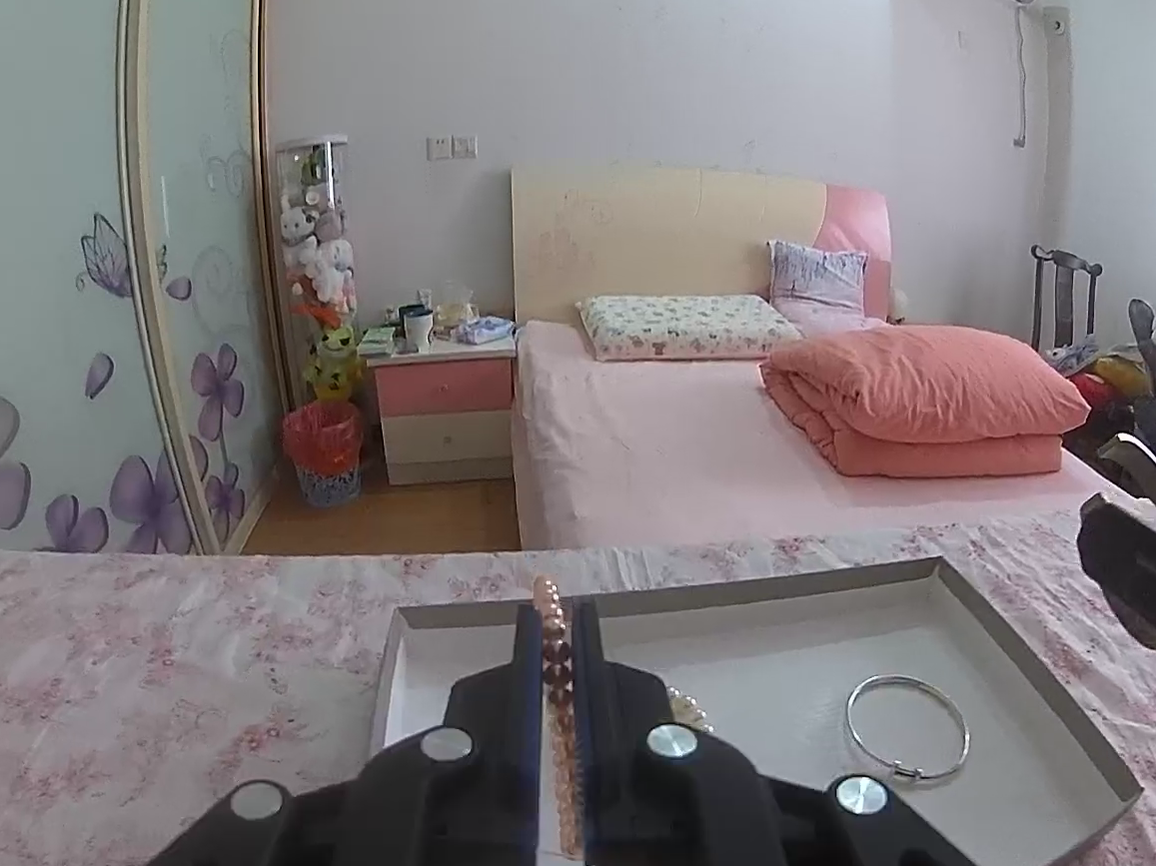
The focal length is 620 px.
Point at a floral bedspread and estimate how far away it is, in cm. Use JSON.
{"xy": [78, 703], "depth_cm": 25.0}
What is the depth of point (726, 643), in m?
0.310
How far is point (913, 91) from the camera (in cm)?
186.6
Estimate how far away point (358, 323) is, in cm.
200.2
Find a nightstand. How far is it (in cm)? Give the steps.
Position in the image: (445, 402)
Edge pixels: (440, 341), (448, 481)
Apparent size = √((448 − 440)² + (481 − 341)²) = 140 px
Actual size ≈ 46.3 cm
Distance = focal length × actual size / apparent size = 620 × 46.3 / 140 = 205.0 cm
